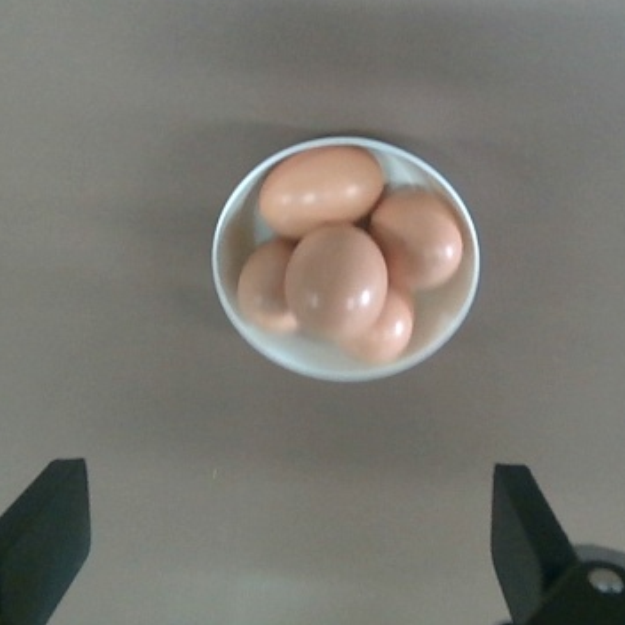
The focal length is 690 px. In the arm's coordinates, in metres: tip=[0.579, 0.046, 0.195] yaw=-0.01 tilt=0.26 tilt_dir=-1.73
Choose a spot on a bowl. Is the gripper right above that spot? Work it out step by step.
Bowl: pixel (439, 308)
Spot straight below the gripper: (325, 255)
Error right in the image ≈ 0.051 m
Error up in the image ≈ -0.037 m
Image right, in the arm's axes = (cos(yaw), sin(yaw)) = (cos(-0.01), sin(-0.01)) = (1.000, -0.010)
Image up, in the arm's axes = (-sin(yaw), cos(yaw)) = (0.010, 1.000)
Move = error right × image right + error up × image up = 0.051 × (1.000, -0.010) + (-0.037) × (0.010, 1.000) = (0.051, -0.038) m
Goal = tip + move = (0.579, 0.046) + (0.051, -0.038) = (0.630, 0.008) m
Length of the move = √(0.051² + (-0.038)²) = 0.064 m
Lined up (within 0.02 m)? 0.064 ≥ 0.02, so no
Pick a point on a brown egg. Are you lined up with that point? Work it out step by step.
Brown egg: pixel (325, 183)
Spot straight below the gripper: (325, 255)
Error right in the image ≈ -0.001 m
Error up in the image ≈ 0.024 m
Image right, in the arm's axes = (cos(yaw), sin(yaw)) = (cos(-0.01), sin(-0.01)) = (1.000, -0.010)
Image up, in the arm's axes = (-sin(yaw), cos(yaw)) = (0.010, 1.000)
Move = error right × image right + error up × image up = -0.001 × (1.000, -0.010) + 0.024 × (0.010, 1.000) = (-0.001, 0.024) m
Goal = tip + move = (0.579, 0.046) + (-0.001, 0.024) = (0.578, 0.070) m
Length of the move = √((-0.001)² + 0.024²) = 0.024 m
Lined up (within 0.02 m)? 0.024 ≥ 0.02, so no
